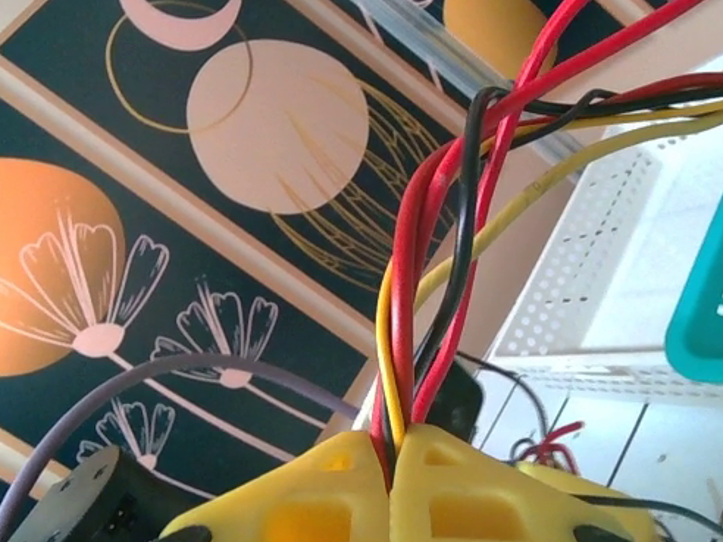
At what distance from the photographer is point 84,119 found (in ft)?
2.40

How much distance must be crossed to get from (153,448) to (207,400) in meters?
0.08

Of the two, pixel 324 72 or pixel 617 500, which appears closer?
pixel 617 500

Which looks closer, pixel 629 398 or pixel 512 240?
pixel 629 398

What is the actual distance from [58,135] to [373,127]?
0.41 metres

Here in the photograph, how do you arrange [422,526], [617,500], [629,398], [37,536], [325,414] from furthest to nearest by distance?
[325,414]
[629,398]
[37,536]
[617,500]
[422,526]

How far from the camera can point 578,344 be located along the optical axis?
580mm

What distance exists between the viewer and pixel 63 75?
0.73m

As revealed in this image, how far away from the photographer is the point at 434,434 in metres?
0.09

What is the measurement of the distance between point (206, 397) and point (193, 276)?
0.501ft

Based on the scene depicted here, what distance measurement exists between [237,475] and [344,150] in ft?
1.49

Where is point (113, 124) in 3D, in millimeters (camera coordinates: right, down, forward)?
(-316, -187, 739)

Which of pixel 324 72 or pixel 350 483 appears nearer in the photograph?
pixel 350 483

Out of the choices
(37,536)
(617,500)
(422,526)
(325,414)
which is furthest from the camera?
(325,414)

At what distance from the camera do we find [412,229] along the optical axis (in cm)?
9.6

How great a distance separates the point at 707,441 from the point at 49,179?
73.3cm

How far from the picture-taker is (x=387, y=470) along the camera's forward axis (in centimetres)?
7.8

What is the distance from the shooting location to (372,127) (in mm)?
839

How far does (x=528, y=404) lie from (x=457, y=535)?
0.56 meters

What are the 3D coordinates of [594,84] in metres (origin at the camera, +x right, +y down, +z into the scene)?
(0.317, -0.254, 0.769)

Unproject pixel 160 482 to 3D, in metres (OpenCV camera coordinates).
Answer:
(-0.079, 0.083, 0.232)

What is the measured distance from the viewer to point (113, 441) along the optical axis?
0.70 meters

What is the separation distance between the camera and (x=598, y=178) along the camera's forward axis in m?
0.79
